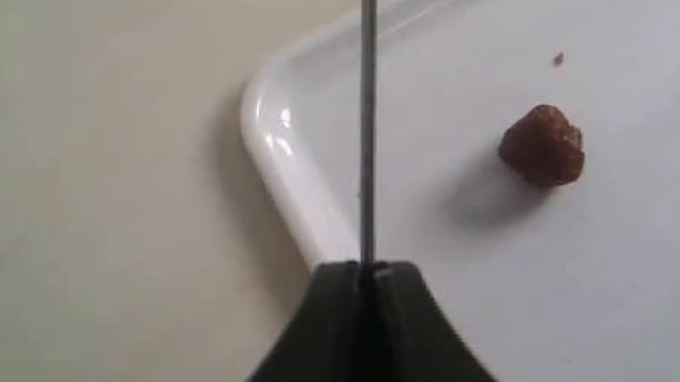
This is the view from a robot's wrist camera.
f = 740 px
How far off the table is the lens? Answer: 236 millimeters
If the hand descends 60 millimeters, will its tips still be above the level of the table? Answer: yes
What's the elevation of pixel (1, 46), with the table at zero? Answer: 0 millimeters
